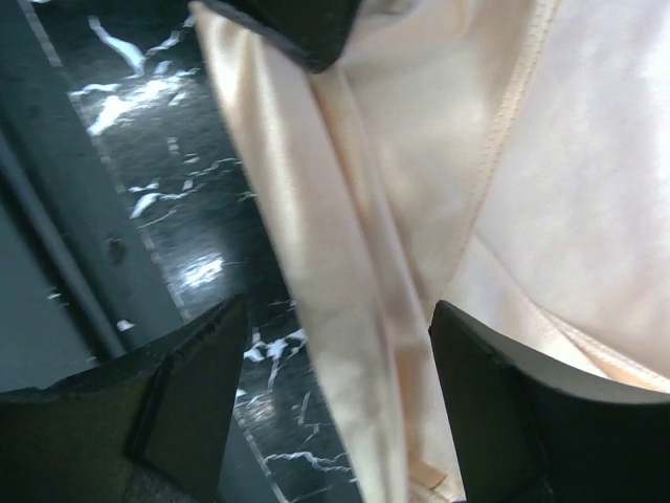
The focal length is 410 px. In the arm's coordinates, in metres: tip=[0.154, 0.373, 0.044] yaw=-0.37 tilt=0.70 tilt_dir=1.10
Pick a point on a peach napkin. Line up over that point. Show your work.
Peach napkin: pixel (565, 210)
Going straight down, the gripper lands at: (329, 292)
Error right in the image ≈ 0.108 m
Error up in the image ≈ 0.033 m
Image right, in the arm's axes = (cos(yaw), sin(yaw)) = (cos(-0.37), sin(-0.37)) = (0.932, -0.362)
Image up, in the arm's axes = (-sin(yaw), cos(yaw)) = (0.362, 0.932)
Move = error right * image right + error up * image up = 0.108 * (0.932, -0.362) + 0.033 * (0.362, 0.932) = (0.113, -0.008) m
Goal = tip + move = (0.154, 0.373) + (0.113, -0.008) = (0.267, 0.365) m
Length of the move = sqrt(0.113^2 + (-0.008)^2) = 0.113 m
Already lined up (within 0.02 m)? 0.113 >= 0.02, so no
